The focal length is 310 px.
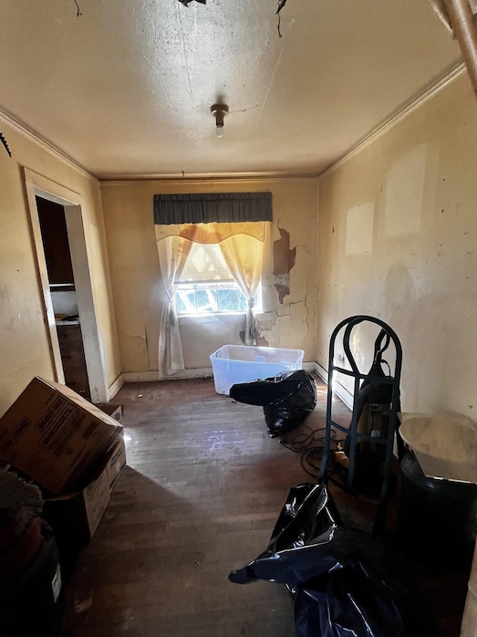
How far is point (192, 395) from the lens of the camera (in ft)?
11.3

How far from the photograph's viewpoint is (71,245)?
301cm

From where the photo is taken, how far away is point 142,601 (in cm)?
129

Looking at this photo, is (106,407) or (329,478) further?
(106,407)

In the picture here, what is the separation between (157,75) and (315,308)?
2.97 metres

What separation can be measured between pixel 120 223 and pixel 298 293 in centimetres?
230

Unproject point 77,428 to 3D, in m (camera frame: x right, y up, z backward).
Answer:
(-0.86, -0.59, -1.61)

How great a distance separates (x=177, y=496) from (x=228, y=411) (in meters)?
1.21

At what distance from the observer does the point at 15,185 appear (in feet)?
6.50

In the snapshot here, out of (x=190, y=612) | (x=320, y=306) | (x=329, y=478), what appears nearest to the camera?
(x=190, y=612)

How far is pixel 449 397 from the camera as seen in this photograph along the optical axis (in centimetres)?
175

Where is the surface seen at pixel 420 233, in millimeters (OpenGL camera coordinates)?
(1152, 531, -1963)

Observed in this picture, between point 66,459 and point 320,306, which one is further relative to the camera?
point 320,306

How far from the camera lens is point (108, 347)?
11.3 ft

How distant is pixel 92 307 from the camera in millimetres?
3117

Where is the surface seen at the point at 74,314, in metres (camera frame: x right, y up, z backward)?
(-1.88, 0.04, -3.51)

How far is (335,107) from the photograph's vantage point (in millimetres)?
2009

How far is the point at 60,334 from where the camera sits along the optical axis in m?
3.19

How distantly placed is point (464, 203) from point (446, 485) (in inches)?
54.6

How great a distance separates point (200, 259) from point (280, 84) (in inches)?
87.8

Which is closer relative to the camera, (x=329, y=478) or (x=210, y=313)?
(x=329, y=478)

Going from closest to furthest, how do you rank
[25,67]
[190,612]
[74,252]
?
[190,612] → [25,67] → [74,252]

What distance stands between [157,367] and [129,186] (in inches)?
85.3
